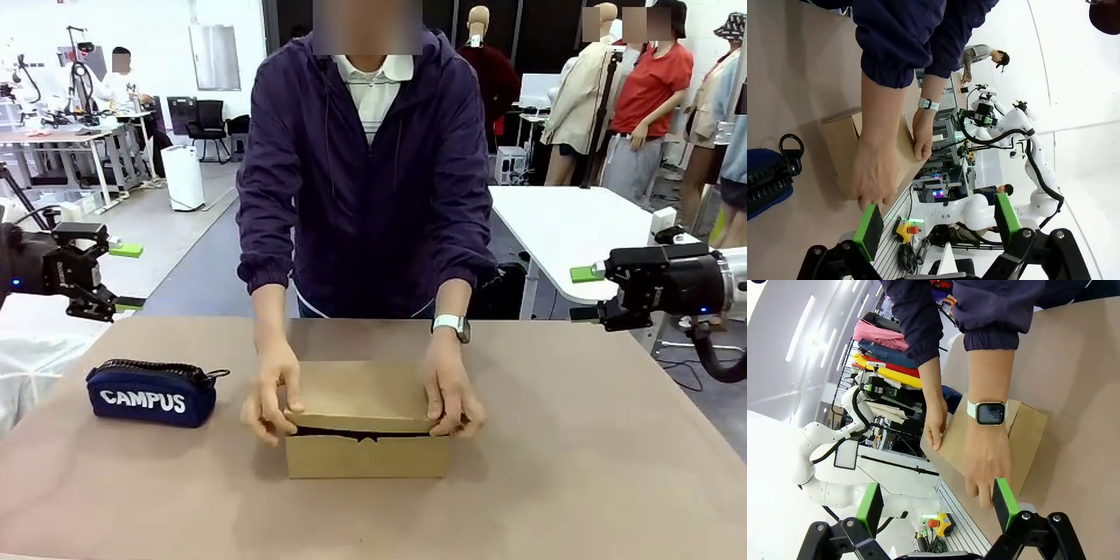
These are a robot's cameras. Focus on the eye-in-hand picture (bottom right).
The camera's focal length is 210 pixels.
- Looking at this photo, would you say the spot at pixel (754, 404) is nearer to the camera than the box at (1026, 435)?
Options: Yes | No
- No
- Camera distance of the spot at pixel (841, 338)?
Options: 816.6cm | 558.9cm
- 558.9cm
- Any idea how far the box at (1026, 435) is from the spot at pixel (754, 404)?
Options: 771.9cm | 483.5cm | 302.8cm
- 302.8cm
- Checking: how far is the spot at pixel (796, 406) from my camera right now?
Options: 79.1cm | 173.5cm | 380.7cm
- 380.7cm
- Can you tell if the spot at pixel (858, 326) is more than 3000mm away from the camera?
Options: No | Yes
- No
